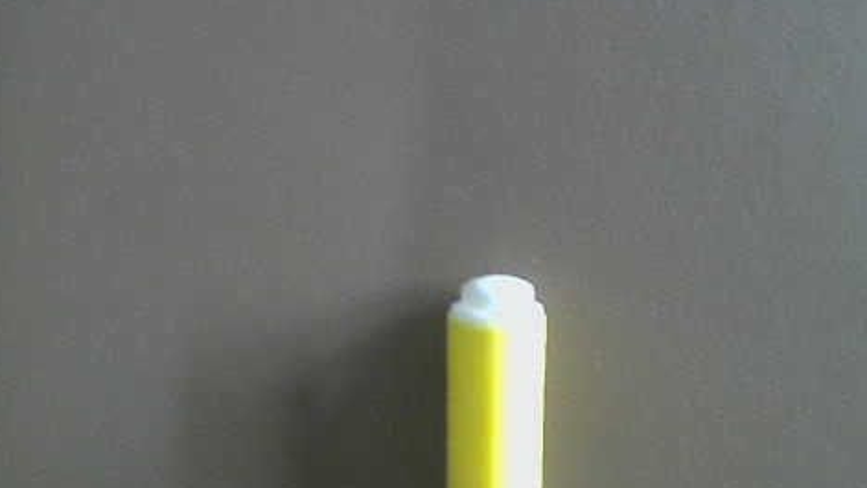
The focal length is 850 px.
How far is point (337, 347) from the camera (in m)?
0.151
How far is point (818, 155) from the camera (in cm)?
14.5
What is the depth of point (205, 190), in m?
0.149
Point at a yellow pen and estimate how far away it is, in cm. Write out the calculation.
Position in the image: (496, 332)
Endpoints: (449, 473), (542, 473)
Size in pixels = 542 - 449 = 93 px
Real size ≈ 1.6 cm
Depth = focal length · real size / size in pixels = 850 · 1.6 / 93 = 14.6 cm
